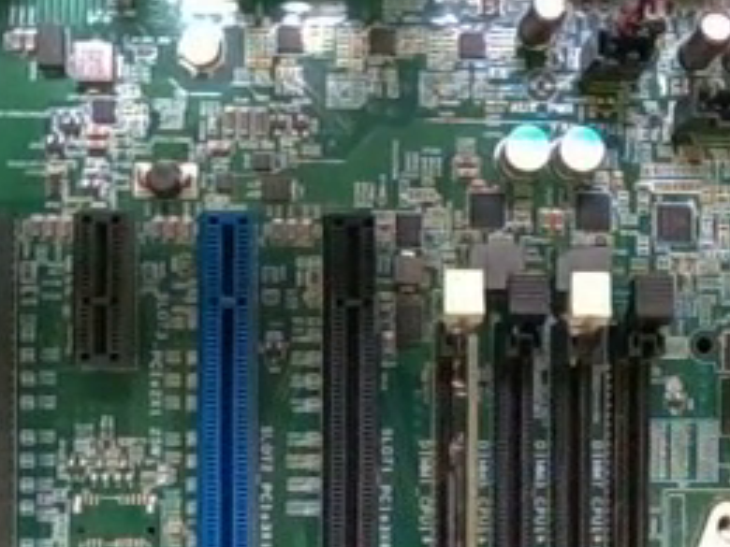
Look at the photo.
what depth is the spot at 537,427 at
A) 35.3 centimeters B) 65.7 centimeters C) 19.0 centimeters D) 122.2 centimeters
C
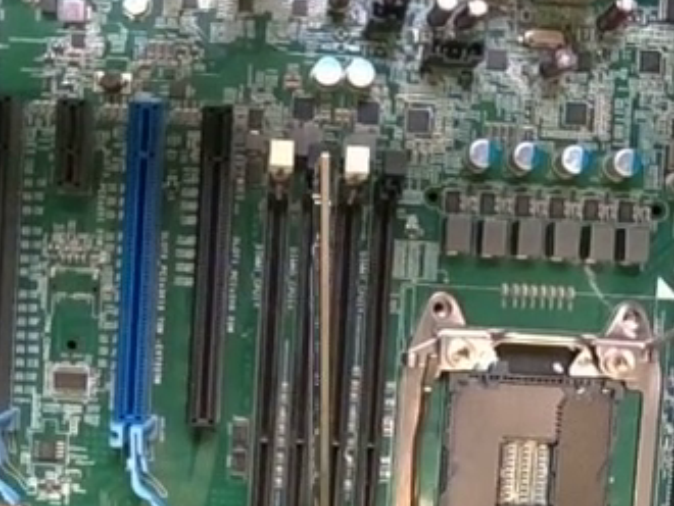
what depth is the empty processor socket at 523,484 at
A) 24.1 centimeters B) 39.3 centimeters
A
